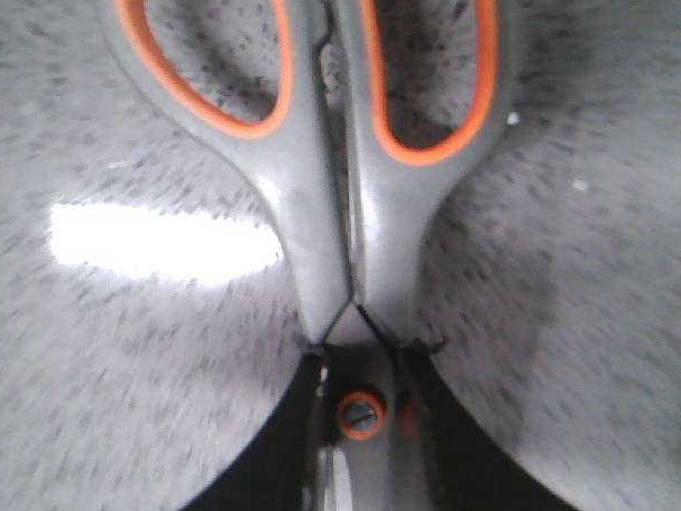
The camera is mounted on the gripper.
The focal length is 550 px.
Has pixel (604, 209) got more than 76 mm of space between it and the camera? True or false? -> True
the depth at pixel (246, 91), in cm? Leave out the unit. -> 13.9
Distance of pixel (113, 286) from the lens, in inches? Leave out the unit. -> 5.9
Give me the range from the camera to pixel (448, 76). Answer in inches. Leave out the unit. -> 5.3
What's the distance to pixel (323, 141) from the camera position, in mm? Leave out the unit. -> 106
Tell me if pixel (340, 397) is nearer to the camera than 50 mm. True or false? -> False
